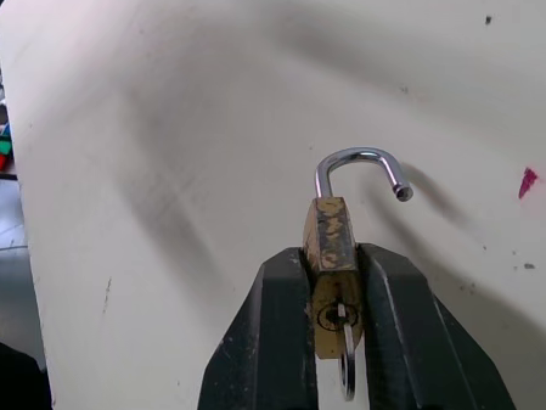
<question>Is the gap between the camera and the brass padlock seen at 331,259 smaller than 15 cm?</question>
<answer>yes</answer>
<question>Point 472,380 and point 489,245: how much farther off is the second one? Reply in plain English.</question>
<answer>The distance from the camera to point 489,245 exceeds that to point 472,380 by 4.4 cm.</answer>
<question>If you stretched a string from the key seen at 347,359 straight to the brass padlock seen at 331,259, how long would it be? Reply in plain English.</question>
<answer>The distance separating the key seen at 347,359 and the brass padlock seen at 331,259 is roughly 2.2 cm.</answer>
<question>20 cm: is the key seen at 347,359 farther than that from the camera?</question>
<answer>no</answer>
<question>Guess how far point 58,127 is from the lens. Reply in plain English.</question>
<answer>The distance from the camera to point 58,127 is 30.2 cm.</answer>
